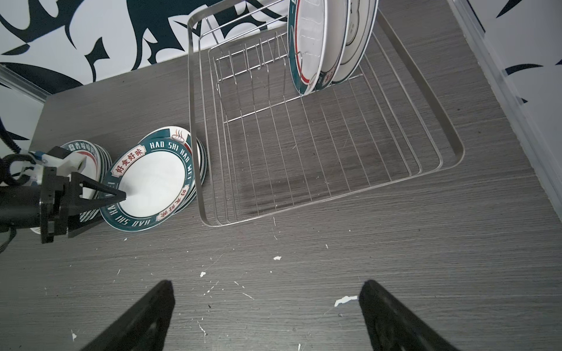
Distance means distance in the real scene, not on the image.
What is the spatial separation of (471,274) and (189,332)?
41.9cm

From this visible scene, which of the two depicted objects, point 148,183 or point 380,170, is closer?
point 380,170

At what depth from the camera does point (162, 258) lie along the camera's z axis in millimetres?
373

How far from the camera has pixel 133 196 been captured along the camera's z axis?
1.321ft

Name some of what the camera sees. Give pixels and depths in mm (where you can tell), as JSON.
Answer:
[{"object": "top plate", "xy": [152, 179], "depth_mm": 410}, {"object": "dish rack", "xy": [426, 91]}]

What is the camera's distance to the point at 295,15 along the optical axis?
0.337 m

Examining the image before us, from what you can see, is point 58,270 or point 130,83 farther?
point 130,83

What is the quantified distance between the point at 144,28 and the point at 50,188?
0.436 meters

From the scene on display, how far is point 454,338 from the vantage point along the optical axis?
24.3 centimetres

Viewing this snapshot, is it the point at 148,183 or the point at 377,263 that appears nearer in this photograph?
the point at 377,263

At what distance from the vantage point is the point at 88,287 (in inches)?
15.50

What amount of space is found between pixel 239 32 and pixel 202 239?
0.496 meters

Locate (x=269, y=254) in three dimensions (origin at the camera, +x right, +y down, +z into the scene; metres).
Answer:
(0.002, 0.120, 0.327)

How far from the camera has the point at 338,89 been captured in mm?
388

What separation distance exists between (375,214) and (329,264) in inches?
4.01

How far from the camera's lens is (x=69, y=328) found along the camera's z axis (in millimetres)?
378

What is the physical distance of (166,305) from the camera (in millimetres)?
85

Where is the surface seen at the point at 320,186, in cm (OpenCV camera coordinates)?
(8.9, 1.5, 34.0)
